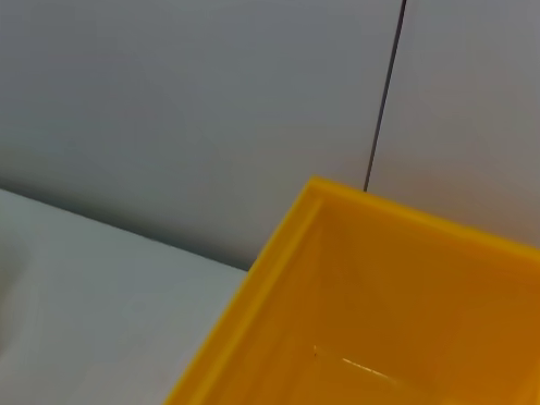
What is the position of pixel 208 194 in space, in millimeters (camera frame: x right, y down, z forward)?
(-38, -5, 411)

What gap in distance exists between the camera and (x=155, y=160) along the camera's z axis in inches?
16.04

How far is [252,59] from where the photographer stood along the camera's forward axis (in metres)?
0.336

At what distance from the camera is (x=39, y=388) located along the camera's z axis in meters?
0.359

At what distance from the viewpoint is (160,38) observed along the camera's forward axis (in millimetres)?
348

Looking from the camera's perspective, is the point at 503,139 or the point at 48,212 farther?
the point at 48,212

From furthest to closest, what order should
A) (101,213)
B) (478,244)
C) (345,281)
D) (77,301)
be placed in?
(101,213), (77,301), (345,281), (478,244)

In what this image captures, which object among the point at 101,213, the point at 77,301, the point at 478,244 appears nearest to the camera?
the point at 478,244

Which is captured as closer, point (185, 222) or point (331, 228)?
point (331, 228)

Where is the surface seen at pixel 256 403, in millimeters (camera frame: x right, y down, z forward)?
(-6, 93, 305)

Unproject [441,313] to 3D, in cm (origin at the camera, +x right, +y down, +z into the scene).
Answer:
(8.5, 5.5, 32.8)

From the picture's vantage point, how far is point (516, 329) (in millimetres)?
314

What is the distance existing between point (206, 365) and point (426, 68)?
16.7 cm

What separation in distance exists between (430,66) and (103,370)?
238 millimetres

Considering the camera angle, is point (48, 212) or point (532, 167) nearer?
point (532, 167)

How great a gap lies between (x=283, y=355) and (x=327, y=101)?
0.129 meters

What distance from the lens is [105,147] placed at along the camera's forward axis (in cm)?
41.6

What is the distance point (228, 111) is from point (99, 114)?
0.088m

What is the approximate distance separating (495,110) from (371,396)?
166 millimetres

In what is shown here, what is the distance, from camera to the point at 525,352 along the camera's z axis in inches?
12.61

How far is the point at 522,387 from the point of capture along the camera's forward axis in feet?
1.094

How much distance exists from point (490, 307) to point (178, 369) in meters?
0.173

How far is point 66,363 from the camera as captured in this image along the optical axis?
37.2 cm
